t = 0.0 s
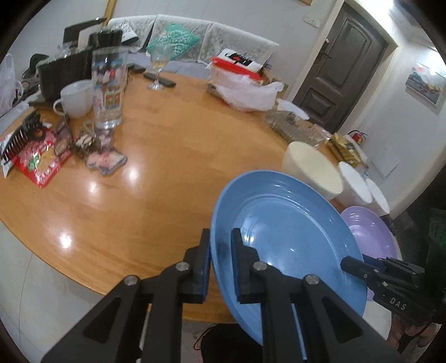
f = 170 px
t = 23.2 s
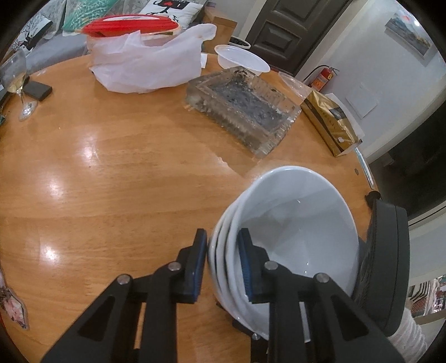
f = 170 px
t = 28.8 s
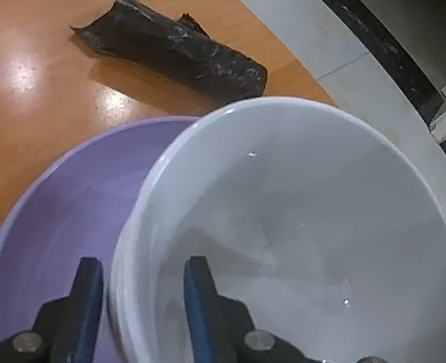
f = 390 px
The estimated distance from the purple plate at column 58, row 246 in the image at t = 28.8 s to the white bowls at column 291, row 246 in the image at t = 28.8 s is 0.103 m.
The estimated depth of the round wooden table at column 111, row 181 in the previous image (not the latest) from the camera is 0.154 m.
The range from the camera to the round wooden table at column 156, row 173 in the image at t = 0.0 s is 0.219 m.
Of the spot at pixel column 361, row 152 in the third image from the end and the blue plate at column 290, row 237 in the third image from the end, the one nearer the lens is the blue plate at column 290, row 237 in the third image from the end.
